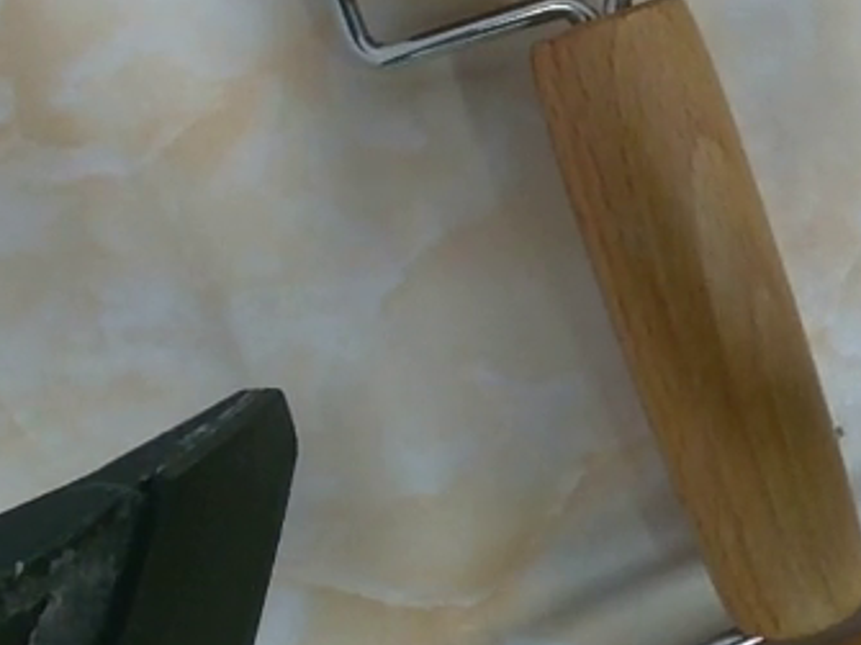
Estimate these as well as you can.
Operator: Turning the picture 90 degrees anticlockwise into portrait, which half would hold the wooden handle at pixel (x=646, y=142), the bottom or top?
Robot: Top
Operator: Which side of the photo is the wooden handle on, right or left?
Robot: Right
